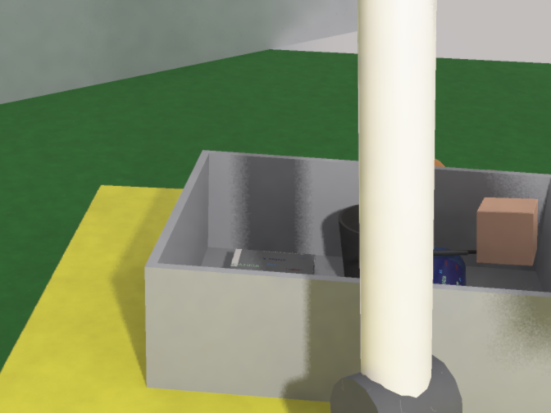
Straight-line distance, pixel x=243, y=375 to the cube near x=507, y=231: 29.7 cm.
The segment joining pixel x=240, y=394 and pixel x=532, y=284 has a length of 39.3 cm.
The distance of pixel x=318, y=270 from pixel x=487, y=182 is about 21.4 cm.
